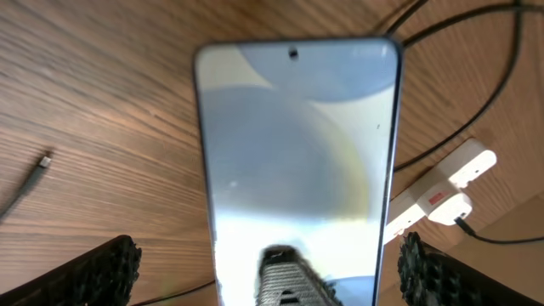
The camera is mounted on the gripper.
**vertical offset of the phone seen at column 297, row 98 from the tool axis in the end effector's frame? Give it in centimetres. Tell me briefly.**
Looks like 4.7 cm up.

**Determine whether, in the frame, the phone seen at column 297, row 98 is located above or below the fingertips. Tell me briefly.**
In the frame, the phone seen at column 297, row 98 is above the fingertips.

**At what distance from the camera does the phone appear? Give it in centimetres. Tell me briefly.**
About 9.7 cm.

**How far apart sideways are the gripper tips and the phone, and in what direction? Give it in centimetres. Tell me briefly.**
My estimate is 1.0 cm right.

